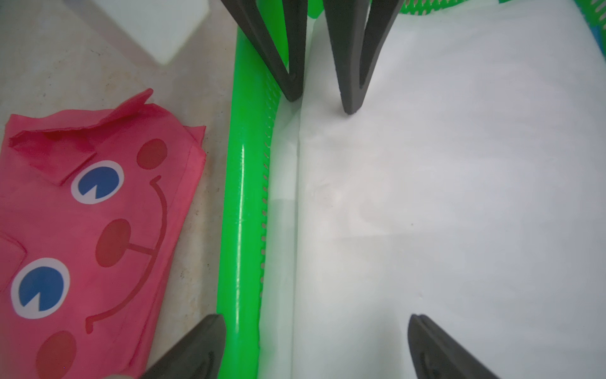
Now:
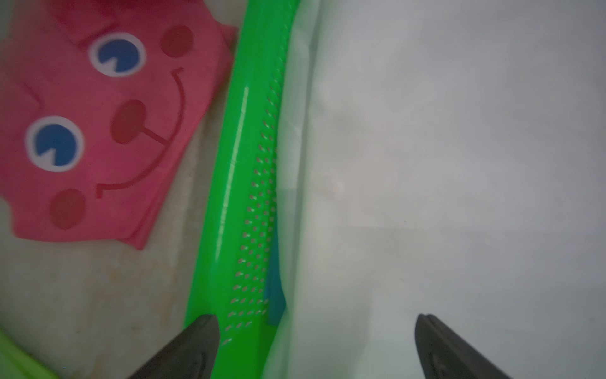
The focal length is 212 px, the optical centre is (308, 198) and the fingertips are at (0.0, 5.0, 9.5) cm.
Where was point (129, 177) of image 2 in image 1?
[120, 300]
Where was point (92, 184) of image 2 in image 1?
[81, 319]
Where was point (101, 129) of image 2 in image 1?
[86, 258]
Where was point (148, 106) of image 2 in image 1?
[131, 222]
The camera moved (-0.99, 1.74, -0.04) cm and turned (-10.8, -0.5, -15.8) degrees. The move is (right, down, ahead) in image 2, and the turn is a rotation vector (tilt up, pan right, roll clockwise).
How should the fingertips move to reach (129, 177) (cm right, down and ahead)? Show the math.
In image 1: (120, 300)
Lens distortion: small, but non-square pixels can throw off triangulation
Depth ≈ 19.1 cm
Right of the camera = (x − centre x) × depth / focal length = (129 − 308) × 19.1 / 212 = -16.1 cm
Down from the camera = (y − centre y) × depth / focal length = (177 − 198) × 19.1 / 212 = -1.9 cm
From the fingertips = (right, down, depth) − fingertips = (-16.1, -1.9, 19.1) − (0.0, 5.0, 9.5) = (-16.1, -6.9, 9.6) cm
Would the fingertips close on that exact spot? no
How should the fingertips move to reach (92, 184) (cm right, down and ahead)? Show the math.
In image 1: (81, 319)
Lens distortion: small, but non-square pixels can throw off triangulation
Depth ≈ 18.9 cm
Right of the camera ≈ -19.4 cm
Down from the camera ≈ -1.2 cm
From the fingertips = (right, down, depth) − fingertips = (-19.4, -1.2, 18.9) − (0.0, 5.0, 9.5) = (-19.4, -6.2, 9.4) cm
Would the fingertips close on that exact spot? no
